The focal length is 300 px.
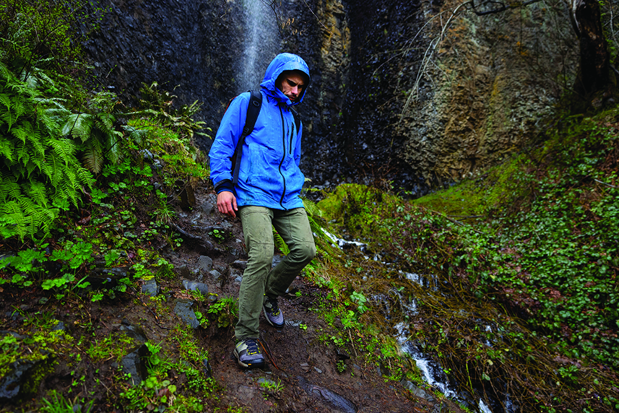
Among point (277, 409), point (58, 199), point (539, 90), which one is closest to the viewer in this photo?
point (277, 409)

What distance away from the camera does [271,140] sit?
9.48 feet

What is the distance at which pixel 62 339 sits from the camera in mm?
2084

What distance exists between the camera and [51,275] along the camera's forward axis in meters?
2.40

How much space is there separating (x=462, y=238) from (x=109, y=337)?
6137 mm

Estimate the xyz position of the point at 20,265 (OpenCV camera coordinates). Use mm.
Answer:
(-2223, 457, 2291)

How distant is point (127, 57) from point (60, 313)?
304 inches

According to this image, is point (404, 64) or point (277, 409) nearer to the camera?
point (277, 409)

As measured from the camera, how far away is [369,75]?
12250mm

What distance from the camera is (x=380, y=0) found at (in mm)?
12086

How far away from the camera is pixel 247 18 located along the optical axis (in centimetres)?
1284

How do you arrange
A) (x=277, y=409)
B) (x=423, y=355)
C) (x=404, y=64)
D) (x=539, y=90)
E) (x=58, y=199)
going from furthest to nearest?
(x=404, y=64) > (x=539, y=90) > (x=423, y=355) > (x=58, y=199) > (x=277, y=409)

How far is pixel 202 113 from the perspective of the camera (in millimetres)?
11188

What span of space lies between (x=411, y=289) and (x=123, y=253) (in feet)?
15.1

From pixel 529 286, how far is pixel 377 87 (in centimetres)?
911

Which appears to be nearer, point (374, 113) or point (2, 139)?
point (2, 139)

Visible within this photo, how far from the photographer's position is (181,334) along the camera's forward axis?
8.49 ft

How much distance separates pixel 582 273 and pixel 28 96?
752cm

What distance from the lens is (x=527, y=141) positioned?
27.1 feet

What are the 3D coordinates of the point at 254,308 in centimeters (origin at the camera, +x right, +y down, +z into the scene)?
(-49, 90, 265)

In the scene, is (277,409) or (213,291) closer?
(277,409)

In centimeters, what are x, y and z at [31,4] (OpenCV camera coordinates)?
(-416, -302, 445)

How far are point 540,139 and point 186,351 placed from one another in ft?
30.5
